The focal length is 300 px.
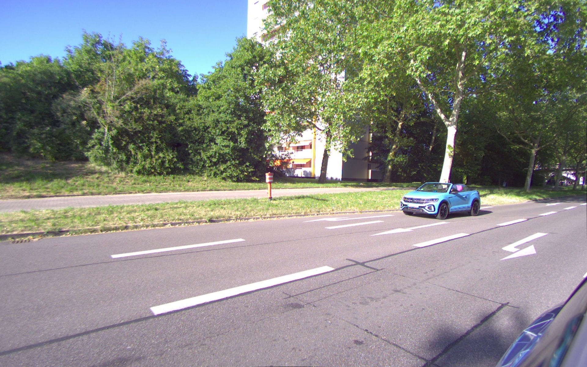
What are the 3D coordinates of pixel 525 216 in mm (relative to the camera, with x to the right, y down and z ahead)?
(10338, 1527, 13291)

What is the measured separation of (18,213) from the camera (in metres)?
8.78

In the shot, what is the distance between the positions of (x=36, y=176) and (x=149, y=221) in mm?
9806

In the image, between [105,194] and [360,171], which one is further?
[360,171]

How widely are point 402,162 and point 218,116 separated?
23.5 meters

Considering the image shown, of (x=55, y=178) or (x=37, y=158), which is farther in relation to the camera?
(x=37, y=158)

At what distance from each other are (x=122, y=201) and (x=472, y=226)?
13.0 meters

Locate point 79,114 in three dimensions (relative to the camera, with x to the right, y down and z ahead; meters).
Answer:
(-12.28, -3.68, 17.72)

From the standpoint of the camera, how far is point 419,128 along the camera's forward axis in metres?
37.2

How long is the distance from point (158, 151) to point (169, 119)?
7.53 ft

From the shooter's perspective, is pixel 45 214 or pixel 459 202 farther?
pixel 459 202

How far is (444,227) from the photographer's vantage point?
32.6 feet

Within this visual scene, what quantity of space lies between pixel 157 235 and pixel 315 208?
6.72 m

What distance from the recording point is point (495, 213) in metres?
14.2

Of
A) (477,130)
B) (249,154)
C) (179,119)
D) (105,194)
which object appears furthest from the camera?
(477,130)

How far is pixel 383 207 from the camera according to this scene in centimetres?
1490

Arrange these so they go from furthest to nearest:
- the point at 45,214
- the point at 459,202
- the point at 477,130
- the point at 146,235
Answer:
the point at 477,130
the point at 459,202
the point at 45,214
the point at 146,235

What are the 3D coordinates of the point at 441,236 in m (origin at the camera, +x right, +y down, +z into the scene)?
(4.18, 1.49, 8.36)

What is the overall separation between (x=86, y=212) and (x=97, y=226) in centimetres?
161

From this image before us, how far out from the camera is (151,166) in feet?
59.7

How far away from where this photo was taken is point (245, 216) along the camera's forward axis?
1089cm

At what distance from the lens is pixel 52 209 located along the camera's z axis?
9.54 meters

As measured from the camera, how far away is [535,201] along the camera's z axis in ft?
75.0
